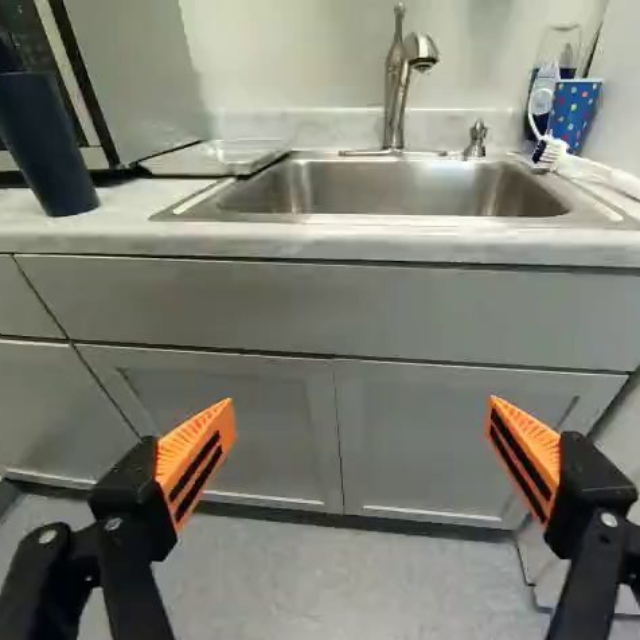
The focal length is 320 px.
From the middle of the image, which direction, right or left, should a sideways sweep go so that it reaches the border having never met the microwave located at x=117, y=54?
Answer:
right
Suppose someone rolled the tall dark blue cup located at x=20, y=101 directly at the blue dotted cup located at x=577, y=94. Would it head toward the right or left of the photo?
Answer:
right
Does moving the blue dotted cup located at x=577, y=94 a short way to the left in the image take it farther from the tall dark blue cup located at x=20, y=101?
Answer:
no
